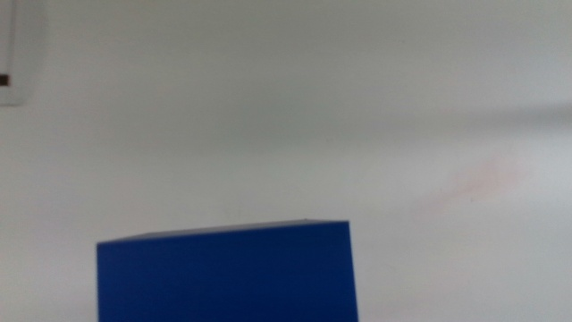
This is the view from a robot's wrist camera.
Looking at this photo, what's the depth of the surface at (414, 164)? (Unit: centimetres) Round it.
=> 32 centimetres.
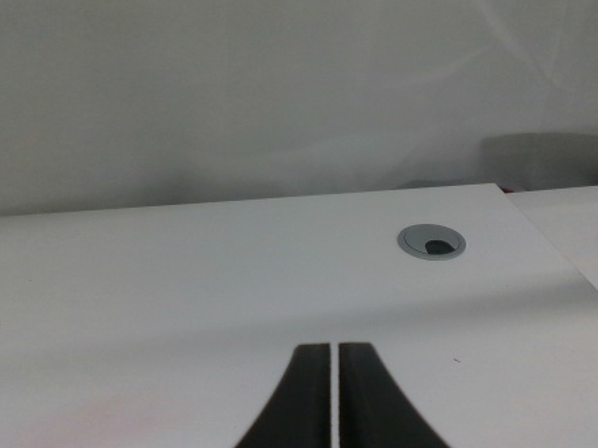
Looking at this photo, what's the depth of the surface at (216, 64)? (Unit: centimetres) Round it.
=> 53 centimetres.
